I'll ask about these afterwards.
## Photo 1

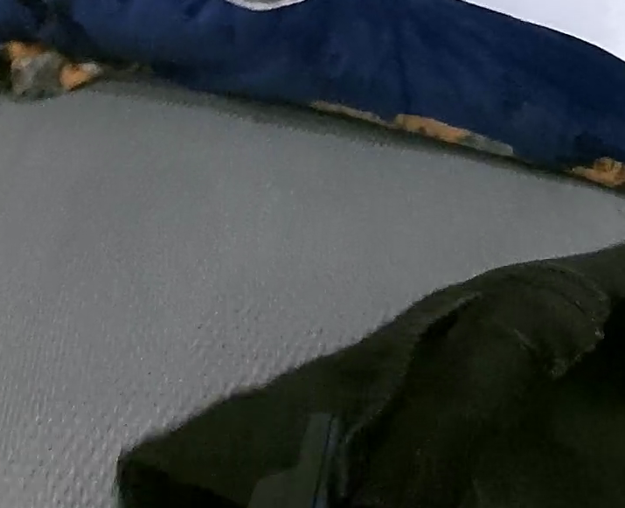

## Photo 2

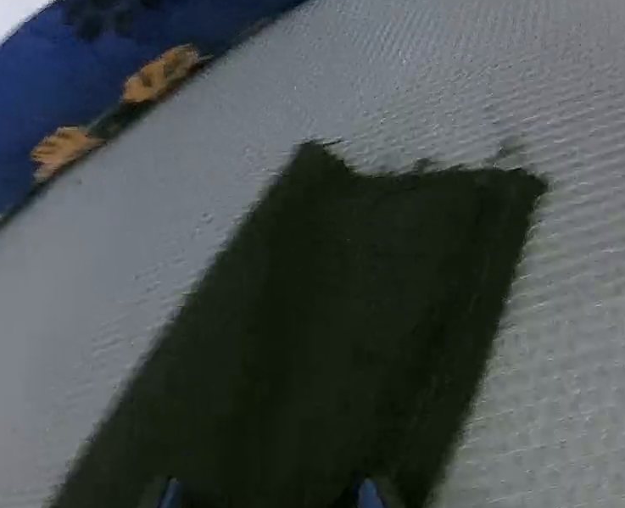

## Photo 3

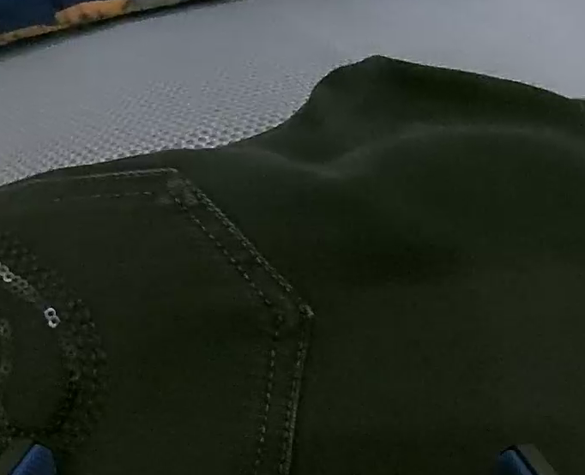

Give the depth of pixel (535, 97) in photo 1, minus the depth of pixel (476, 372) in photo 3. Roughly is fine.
28 centimetres
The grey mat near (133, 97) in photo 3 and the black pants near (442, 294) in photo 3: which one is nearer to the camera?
The black pants
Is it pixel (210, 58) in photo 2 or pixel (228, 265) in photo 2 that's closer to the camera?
Pixel (228, 265) in photo 2
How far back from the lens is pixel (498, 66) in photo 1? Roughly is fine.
39 centimetres
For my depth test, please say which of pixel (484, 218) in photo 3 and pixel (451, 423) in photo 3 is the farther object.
Pixel (484, 218) in photo 3
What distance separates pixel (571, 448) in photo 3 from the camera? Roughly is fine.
11 centimetres
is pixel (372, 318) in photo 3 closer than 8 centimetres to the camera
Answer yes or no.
No
